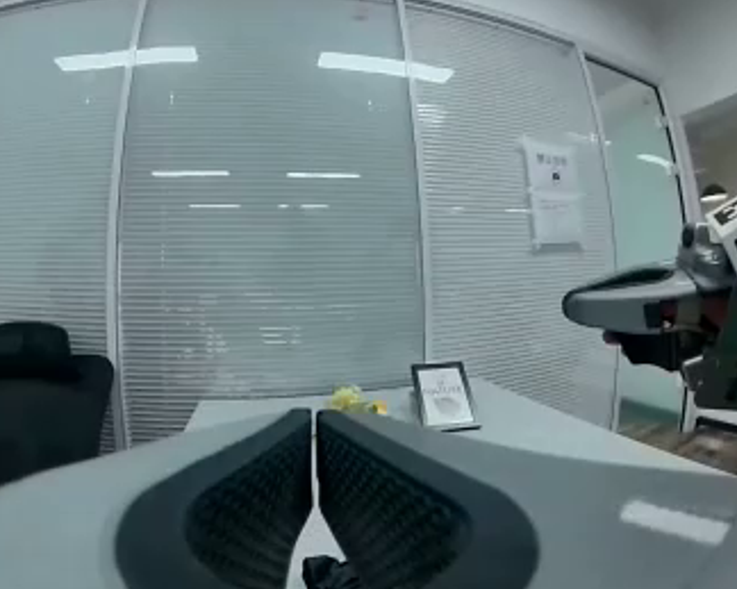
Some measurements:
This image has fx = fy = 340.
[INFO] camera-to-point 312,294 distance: 118cm
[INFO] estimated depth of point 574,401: 156cm
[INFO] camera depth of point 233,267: 110cm
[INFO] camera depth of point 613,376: 165cm
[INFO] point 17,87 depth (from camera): 78cm
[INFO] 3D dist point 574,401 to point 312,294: 135cm
